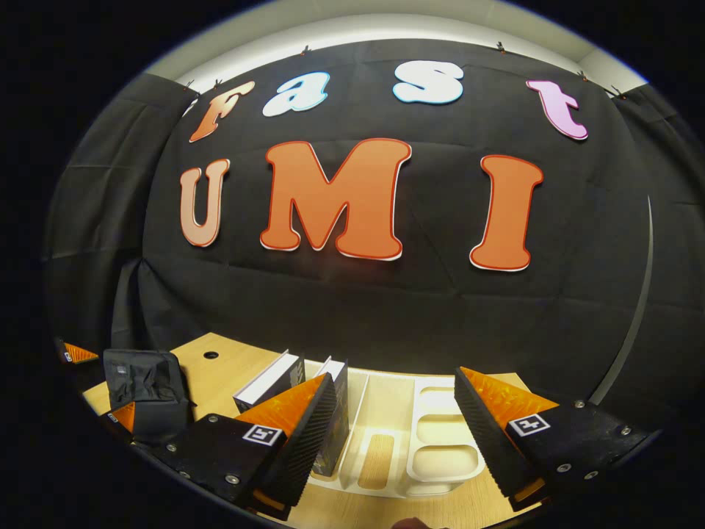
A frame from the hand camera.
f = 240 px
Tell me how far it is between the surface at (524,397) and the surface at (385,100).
roughly 65.0 centimeters
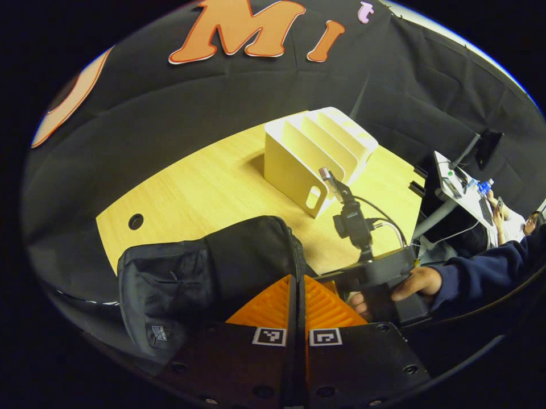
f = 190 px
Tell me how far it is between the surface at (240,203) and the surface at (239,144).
roughly 29.7 centimeters
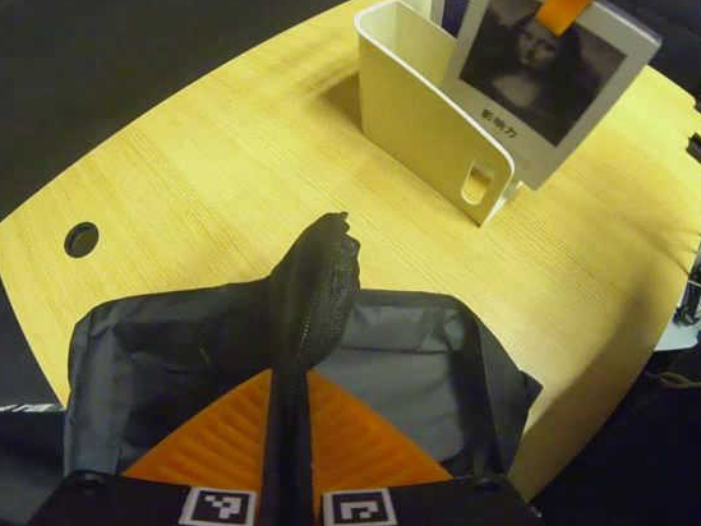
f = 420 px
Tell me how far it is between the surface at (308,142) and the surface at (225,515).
roughly 51.3 centimeters
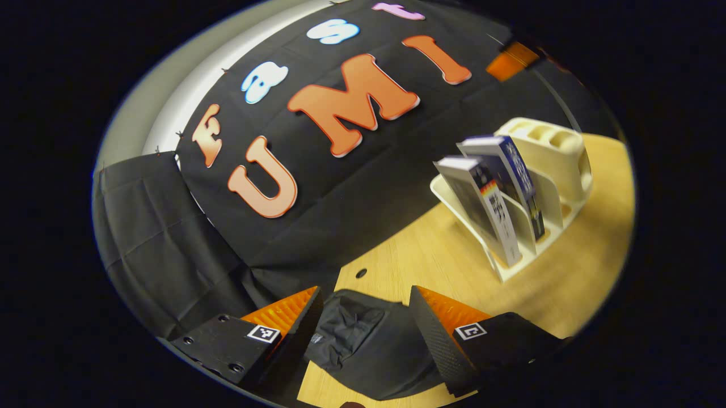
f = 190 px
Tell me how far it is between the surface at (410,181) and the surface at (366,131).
roughly 25.7 centimeters
